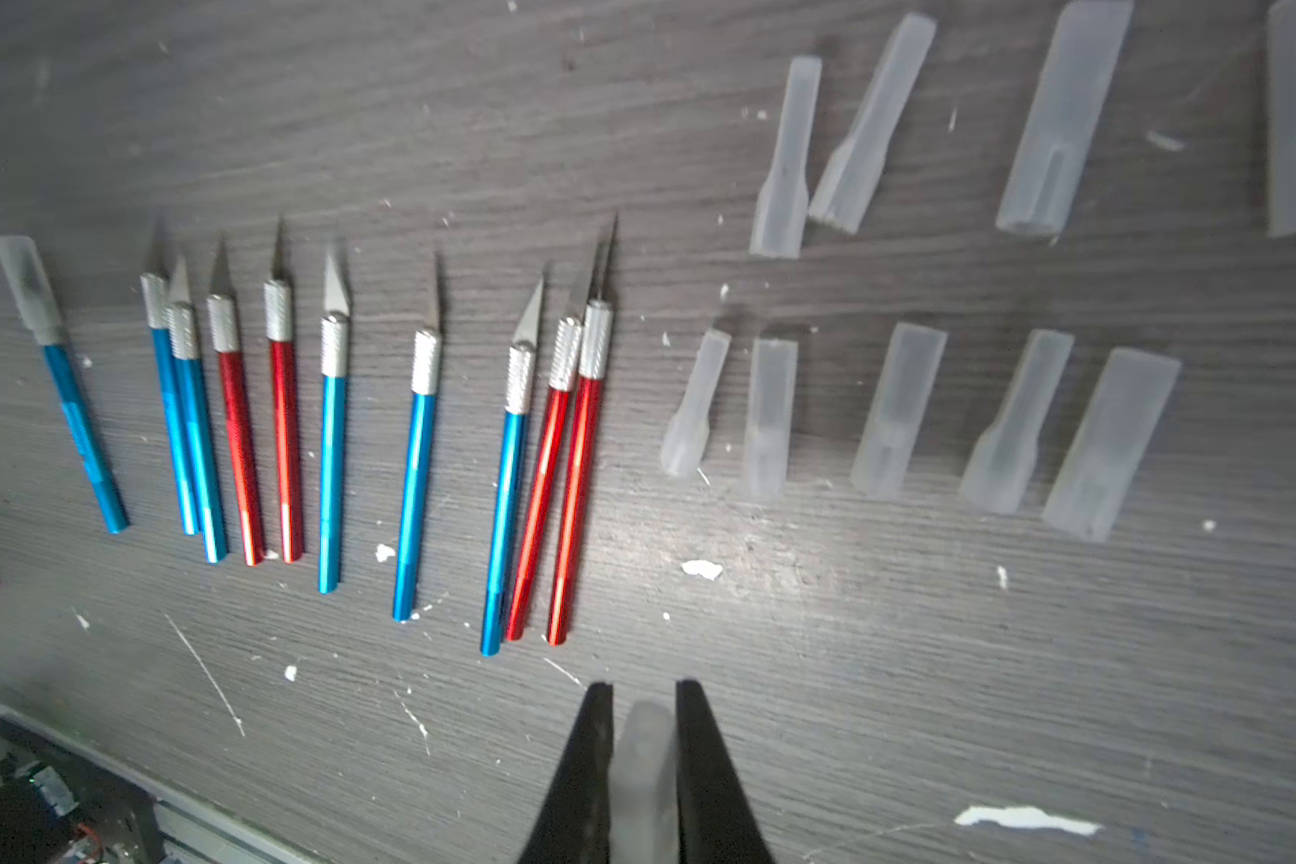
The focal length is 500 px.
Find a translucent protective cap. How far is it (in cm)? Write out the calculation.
Location: (914, 348)
Edge pixels: (872, 495), (922, 326)
Apparent size = √((922 - 872)² + (495 - 326)²) = 176 px
True size ≈ 4.4 cm
Distance = focal length × true size / apparent size = 500 × 4.4 / 176 = 12.5 cm
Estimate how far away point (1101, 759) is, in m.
0.136
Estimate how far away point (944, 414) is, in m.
0.129
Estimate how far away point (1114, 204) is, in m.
0.108
